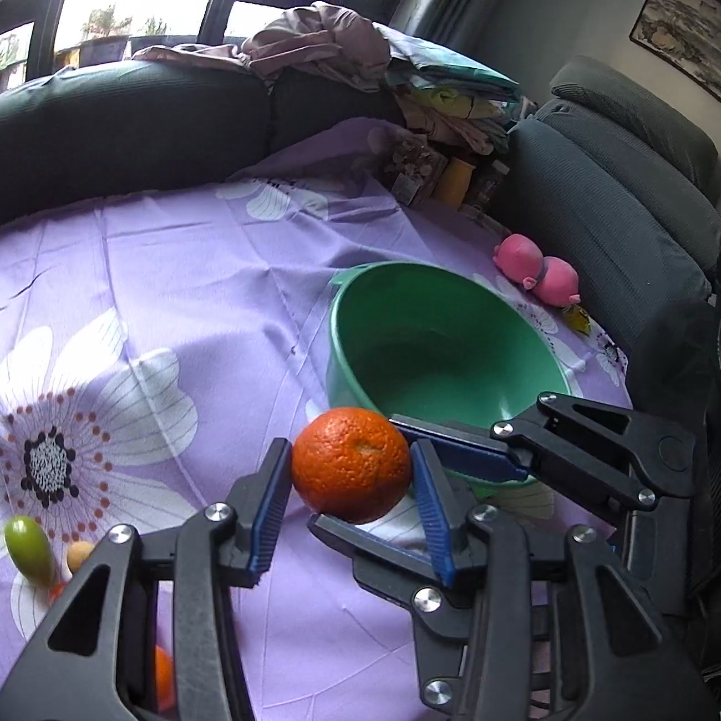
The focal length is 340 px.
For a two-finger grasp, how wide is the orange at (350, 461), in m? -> 0.040 meters
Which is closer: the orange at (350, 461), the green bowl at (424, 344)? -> the orange
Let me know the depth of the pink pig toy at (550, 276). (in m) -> 0.522 meters
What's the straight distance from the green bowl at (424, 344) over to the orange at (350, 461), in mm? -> 238 millimeters
